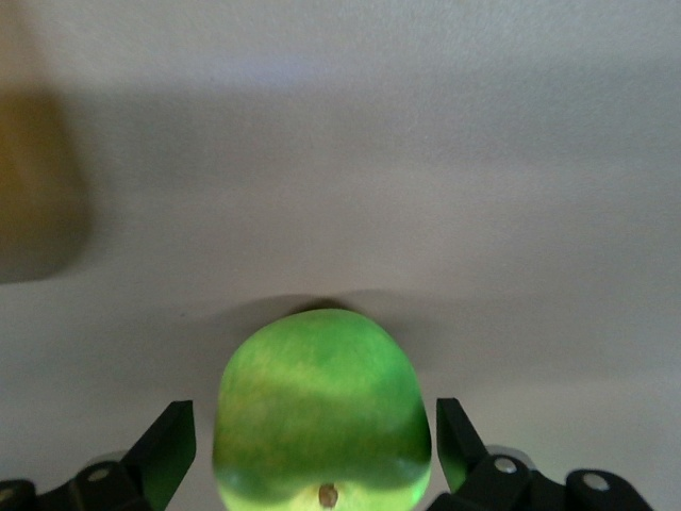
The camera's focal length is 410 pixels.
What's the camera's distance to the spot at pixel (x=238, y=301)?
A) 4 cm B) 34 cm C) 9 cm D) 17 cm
D
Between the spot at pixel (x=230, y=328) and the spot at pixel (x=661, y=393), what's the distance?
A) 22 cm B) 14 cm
A
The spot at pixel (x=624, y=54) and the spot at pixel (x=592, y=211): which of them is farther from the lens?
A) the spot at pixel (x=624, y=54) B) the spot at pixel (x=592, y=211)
B
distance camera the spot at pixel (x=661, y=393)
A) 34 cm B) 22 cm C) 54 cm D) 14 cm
B
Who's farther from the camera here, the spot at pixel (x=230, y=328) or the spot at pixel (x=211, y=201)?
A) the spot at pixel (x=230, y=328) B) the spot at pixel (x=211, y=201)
A
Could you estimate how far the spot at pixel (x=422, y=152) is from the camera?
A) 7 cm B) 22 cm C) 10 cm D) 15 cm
D
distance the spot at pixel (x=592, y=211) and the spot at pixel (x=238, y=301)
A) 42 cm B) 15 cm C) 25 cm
B
